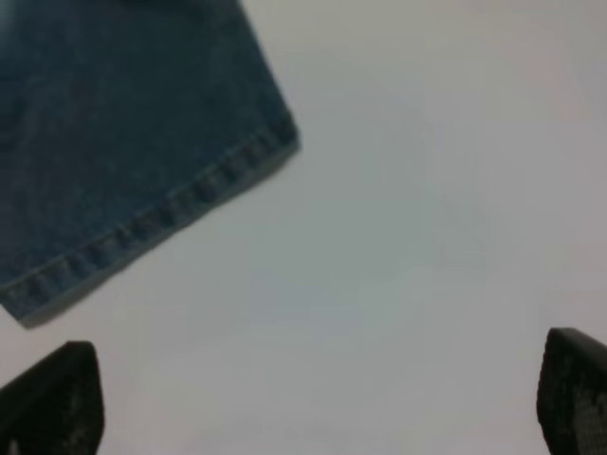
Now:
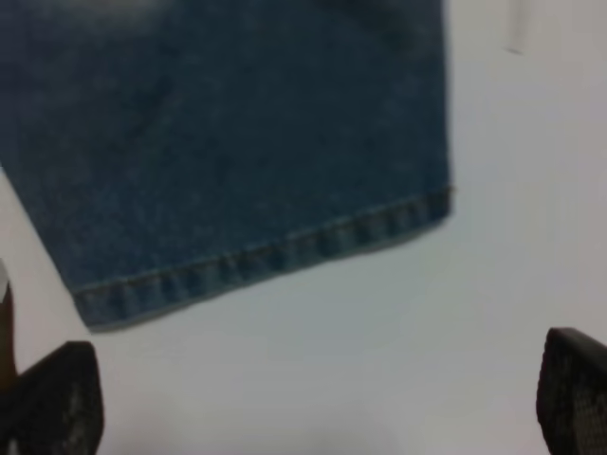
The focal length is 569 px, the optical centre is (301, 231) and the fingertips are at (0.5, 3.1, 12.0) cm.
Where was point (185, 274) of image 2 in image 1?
[87, 251]
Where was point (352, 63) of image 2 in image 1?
[169, 41]
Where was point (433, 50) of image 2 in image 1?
[232, 14]
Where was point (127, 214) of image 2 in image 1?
[25, 213]
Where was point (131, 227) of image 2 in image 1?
[31, 224]
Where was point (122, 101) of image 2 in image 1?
out of view
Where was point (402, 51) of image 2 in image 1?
[207, 22]
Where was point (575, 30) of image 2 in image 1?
out of view
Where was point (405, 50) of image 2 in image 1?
[209, 20]
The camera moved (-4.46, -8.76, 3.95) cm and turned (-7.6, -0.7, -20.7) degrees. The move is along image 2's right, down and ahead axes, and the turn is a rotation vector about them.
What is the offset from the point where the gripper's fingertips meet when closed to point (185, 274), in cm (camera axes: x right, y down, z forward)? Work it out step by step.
Same point in image 1: (87, 251)
Lens distortion: small
With the camera's turn undone = (87, 251) rotated by (7.6, 0.7, 20.7) degrees = (112, 100)
Shift in y = 100 - 274 = -174 px
Pixels from centre = 100 - 231 = -131 px
Depth = (focal length * move down - pixels from centre * move ahead) / shift = (569 * (-8.76) - (-131) * 3.95) / (-174) = (-4984.44 - (-517.45)) / (-174) = -4466.99 / (-174) = 25.7 cm
Right of the camera = (x - centre x) * depth / focal length = (185 - 301) * 25.7 / 569 = -5.2 cm
Down from the camera = (y - centre y) * depth / focal length = (274 - 231) * 25.7 / 569 = 1.9 cm
Offset = (right, down, depth) - fingertips = (-5.2, 1.9, 25.7) - (0.5, 3.1, 12.0) = (-5.7, -1.2, 13.7) cm
Would closing now pinch that exact spot? no
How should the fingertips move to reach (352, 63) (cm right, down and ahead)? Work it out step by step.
Same point in image 1: (169, 41)
Lens distortion: small
With the camera's turn undone = (169, 41) rotated by (7.6, 0.7, 20.7) degrees = (262, -81)
Shift in y = -81 - 63 = -144 px
Pixels from centre = -81 - 231 = -312 px
Depth = (focal length * move down - pixels from centre * move ahead) / shift = (569 * (-8.76) - (-312) * 3.95) / (-144) = (-4984.44 - (-1232.4)) / (-144) = -3752.04 / (-144) = 26.1 cm
Right of the camera = (x - centre x) * depth / focal length = (352 - 301) * 26.1 / 569 = 2.3 cm
Down from the camera = (y - centre y) * depth / focal length = (63 - 231) * 26.1 / 569 = -7.7 cm
Offset = (right, down, depth) - fingertips = (2.3, -7.7, 26.1) - (0.5, 3.1, 12.0) = (1.8, -10.8, 14.1) cm
Would closing now pinch that exact spot? no
